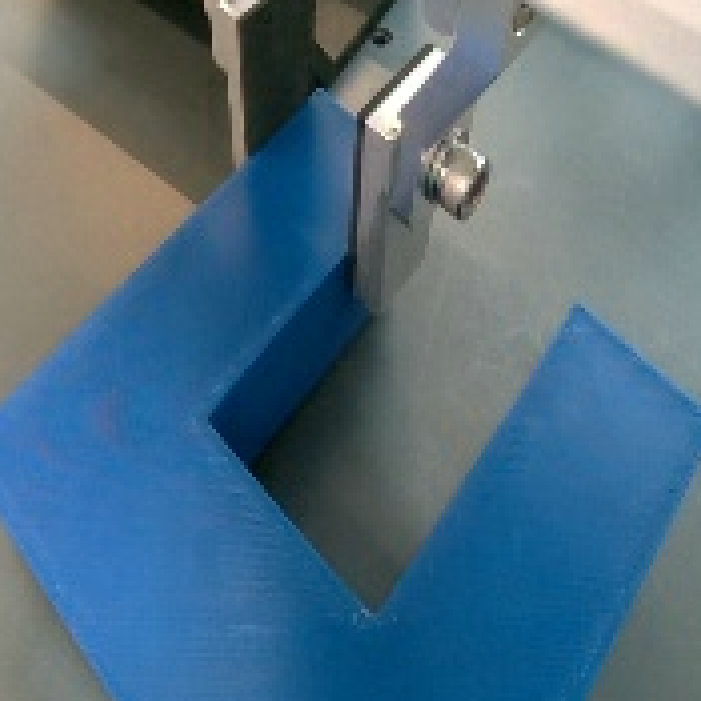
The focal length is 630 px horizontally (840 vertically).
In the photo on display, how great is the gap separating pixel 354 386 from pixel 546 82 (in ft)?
0.364

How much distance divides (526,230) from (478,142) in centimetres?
2.9

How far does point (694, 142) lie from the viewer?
206 mm

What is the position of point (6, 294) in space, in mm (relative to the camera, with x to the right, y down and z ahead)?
(-95, -12, 163)

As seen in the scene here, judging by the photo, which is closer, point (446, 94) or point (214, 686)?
point (214, 686)

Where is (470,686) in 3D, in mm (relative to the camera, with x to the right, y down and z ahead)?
(19, 40, 100)

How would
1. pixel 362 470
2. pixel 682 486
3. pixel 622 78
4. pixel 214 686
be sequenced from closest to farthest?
pixel 214 686 < pixel 682 486 < pixel 362 470 < pixel 622 78

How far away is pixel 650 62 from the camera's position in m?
0.067

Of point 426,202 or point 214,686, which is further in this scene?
point 426,202

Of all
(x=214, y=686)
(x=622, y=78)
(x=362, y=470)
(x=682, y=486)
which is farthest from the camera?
(x=622, y=78)

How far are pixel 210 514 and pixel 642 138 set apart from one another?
16.8cm

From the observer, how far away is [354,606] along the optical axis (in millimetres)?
104

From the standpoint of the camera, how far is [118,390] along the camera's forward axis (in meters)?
0.118

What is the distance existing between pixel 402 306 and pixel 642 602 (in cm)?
7.7

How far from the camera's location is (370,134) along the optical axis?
0.372 feet

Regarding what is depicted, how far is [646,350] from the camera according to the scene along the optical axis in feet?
0.565

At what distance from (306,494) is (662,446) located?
2.92 inches

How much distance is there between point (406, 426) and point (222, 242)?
0.187ft

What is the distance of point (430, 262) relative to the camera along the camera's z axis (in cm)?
17.9

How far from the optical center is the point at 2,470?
10.9 centimetres

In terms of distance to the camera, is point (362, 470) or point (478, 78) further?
point (362, 470)

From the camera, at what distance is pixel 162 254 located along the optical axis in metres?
0.132

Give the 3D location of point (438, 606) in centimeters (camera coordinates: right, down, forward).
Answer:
(1.4, 3.2, 10.5)
